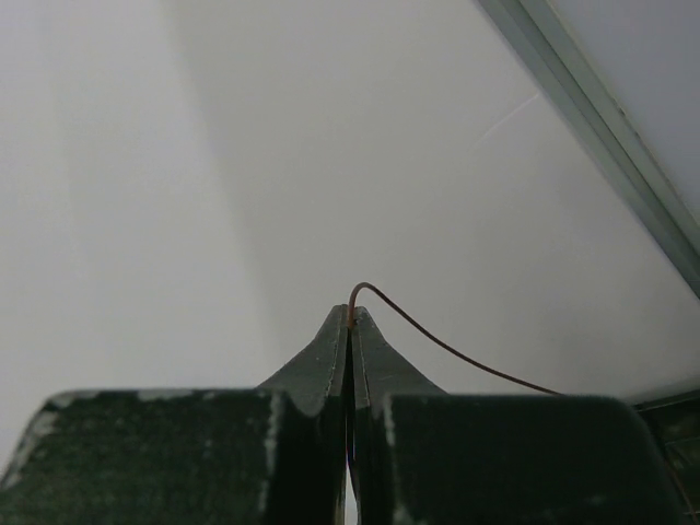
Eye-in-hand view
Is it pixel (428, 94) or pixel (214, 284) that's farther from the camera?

Pixel (214, 284).

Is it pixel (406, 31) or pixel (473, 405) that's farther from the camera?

Pixel (406, 31).

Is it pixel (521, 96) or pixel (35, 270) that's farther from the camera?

Pixel (35, 270).

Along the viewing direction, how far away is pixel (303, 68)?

13.4 inches.

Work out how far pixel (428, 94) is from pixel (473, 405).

13.6 inches.

